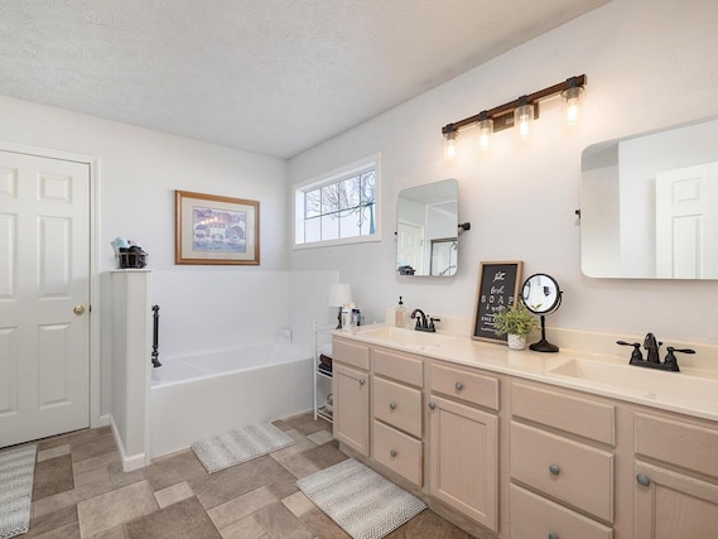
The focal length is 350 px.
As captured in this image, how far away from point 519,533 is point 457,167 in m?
1.96

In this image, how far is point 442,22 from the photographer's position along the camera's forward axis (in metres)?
1.80

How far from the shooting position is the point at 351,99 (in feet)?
8.42

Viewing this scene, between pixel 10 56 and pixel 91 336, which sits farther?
pixel 91 336

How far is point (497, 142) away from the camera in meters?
2.11

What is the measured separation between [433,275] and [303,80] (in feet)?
5.18

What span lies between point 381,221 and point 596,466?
6.59 feet

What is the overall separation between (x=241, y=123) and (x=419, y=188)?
5.43ft

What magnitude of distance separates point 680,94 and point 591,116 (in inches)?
12.6

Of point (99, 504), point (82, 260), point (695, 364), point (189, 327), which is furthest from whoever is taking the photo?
point (189, 327)

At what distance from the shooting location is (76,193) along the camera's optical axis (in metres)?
2.69

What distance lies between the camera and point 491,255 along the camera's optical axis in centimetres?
213

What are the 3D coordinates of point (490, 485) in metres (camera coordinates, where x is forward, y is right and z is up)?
(1.54, 0.57, -0.95)

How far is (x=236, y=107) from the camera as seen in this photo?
267 centimetres

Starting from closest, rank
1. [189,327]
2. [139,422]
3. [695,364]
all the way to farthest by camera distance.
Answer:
[695,364] < [139,422] < [189,327]

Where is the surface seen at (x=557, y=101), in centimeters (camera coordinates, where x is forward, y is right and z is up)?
(187, 105, 89)

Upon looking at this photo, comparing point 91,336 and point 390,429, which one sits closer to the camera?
point 390,429

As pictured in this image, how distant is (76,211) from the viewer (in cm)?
268

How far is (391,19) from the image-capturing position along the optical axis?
69.6 inches

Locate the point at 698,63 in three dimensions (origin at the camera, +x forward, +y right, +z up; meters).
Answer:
(1.48, 1.40, 0.85)

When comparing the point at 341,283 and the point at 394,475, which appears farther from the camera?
the point at 341,283

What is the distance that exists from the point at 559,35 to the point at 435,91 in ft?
2.52

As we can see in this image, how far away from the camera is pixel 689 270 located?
1.48 meters
